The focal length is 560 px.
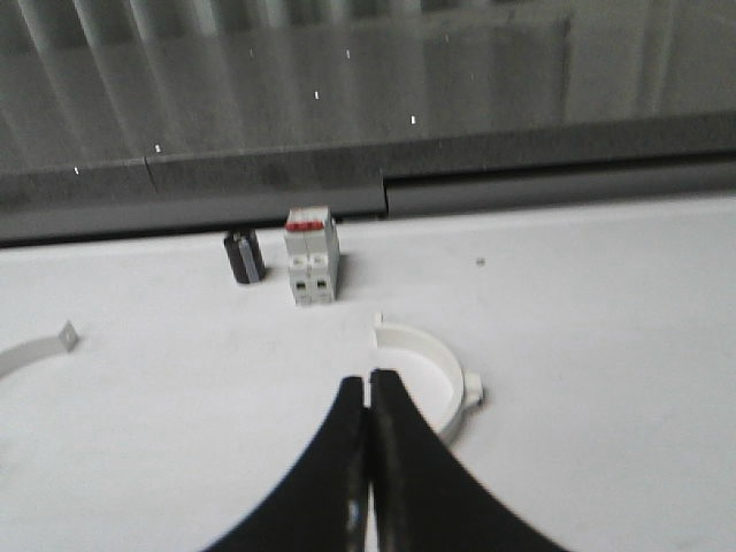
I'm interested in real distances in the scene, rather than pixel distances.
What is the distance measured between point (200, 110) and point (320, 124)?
0.565ft

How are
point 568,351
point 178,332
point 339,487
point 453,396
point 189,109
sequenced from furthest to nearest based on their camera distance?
point 189,109, point 178,332, point 568,351, point 453,396, point 339,487

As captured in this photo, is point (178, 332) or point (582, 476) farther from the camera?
point (178, 332)

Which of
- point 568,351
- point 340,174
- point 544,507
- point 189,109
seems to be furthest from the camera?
point 189,109

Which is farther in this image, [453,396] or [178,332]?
[178,332]

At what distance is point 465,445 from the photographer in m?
0.357

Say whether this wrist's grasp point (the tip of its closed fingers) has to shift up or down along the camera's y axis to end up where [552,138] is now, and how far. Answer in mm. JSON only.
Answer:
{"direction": "up", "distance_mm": 147}

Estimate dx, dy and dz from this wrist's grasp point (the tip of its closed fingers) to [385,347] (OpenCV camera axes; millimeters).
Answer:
(14, 34, 323)

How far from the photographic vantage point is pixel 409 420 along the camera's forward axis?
0.092 m

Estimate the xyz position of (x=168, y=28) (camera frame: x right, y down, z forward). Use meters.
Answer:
(-0.368, -0.441, 1.074)

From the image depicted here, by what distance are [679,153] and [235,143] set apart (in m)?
0.432

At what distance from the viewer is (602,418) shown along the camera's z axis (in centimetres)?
36.2

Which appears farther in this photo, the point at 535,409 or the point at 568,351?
the point at 568,351

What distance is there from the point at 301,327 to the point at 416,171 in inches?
7.66

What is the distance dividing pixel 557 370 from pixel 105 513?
307 millimetres

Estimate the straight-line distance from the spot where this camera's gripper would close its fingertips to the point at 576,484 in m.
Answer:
0.259

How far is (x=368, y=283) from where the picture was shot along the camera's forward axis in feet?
1.675

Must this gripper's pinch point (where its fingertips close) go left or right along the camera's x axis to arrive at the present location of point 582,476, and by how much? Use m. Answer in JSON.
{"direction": "right", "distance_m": 0.123}

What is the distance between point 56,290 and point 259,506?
0.562 m

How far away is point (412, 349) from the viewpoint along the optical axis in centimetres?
43.1

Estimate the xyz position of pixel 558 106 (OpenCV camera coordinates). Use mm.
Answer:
(192, -155, 564)

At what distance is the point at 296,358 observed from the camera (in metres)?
0.441

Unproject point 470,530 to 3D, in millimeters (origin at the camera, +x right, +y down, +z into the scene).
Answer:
(12, 30, 63)

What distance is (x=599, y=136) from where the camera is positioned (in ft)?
1.720

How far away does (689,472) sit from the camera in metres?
0.324

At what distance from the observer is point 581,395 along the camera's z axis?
37.9 cm

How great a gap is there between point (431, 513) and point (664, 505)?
0.306 meters
